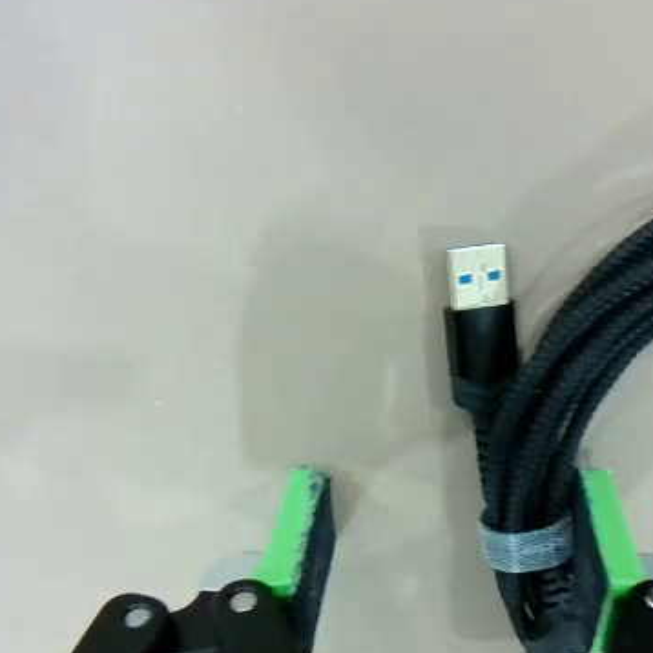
Determine the physical width of the silver USB plug.
Answer:
About 1.2 centimetres across.
How far does the silver USB plug lie from the point of view of this shot?
Answer:
The camera is 12.8 centimetres from the silver USB plug.
